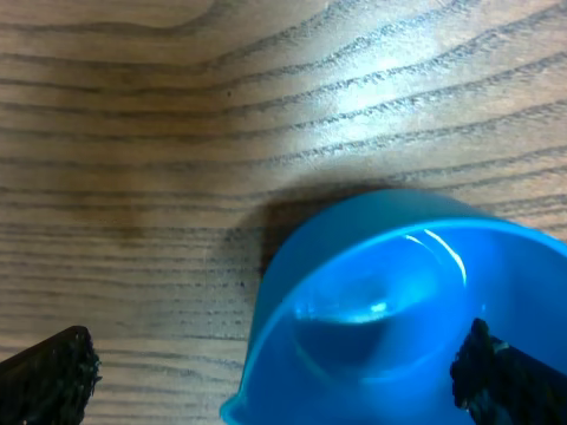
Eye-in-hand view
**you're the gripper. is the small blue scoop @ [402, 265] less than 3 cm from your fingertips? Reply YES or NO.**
NO.

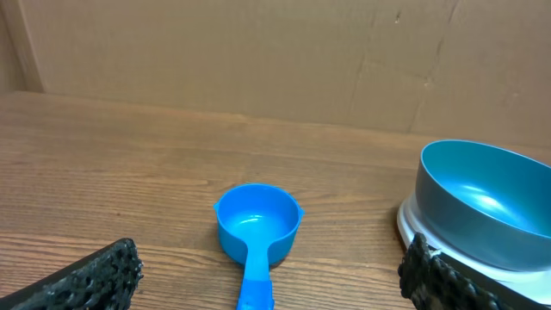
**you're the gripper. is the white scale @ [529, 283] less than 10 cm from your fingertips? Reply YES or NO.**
NO.

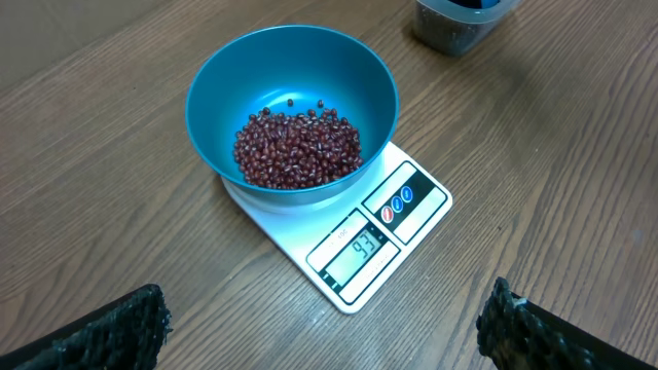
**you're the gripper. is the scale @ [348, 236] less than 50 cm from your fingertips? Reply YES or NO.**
YES.

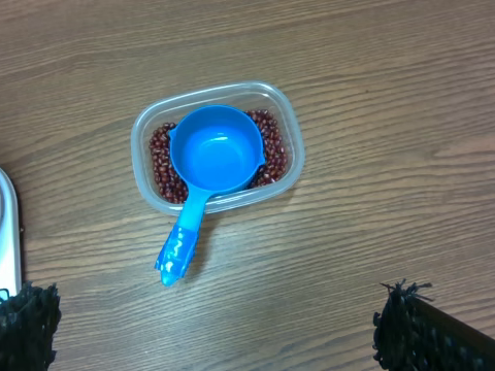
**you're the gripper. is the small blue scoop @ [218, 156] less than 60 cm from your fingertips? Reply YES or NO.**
YES.

